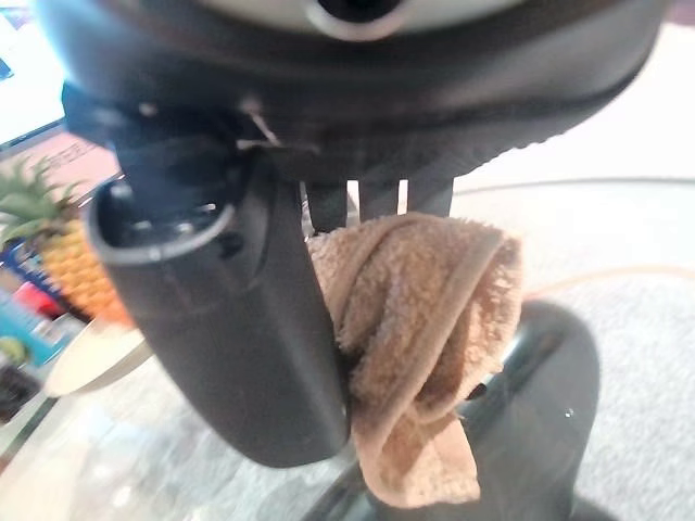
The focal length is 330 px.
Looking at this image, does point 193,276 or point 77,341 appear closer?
point 193,276

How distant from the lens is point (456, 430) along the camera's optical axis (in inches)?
3.59

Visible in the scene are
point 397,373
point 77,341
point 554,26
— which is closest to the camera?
point 554,26

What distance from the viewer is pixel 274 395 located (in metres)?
0.071

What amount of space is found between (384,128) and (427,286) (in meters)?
0.037

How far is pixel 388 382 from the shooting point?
0.256 ft

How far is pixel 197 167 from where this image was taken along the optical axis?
0.178ft

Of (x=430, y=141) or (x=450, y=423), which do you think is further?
(x=450, y=423)

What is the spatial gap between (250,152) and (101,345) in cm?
40.7

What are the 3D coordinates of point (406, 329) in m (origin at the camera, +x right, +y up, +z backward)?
(0.014, -0.014, -0.076)

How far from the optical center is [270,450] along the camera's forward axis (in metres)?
0.080

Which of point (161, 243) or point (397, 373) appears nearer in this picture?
point (161, 243)

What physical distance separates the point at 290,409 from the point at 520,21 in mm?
79

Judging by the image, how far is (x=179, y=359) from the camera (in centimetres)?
6.3

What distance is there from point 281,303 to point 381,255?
1.17 inches

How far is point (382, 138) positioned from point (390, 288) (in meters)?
0.035

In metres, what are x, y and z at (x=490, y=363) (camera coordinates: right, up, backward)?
(0.034, -0.022, -0.078)

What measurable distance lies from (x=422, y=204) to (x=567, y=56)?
0.051 m

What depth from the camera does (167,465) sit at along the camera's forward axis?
226mm

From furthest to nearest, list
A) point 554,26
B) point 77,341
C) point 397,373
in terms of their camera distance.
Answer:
point 77,341 > point 397,373 > point 554,26

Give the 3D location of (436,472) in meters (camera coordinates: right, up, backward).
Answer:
(0.025, -0.057, -0.092)

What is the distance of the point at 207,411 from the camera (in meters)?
0.072

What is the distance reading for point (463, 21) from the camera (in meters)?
0.042
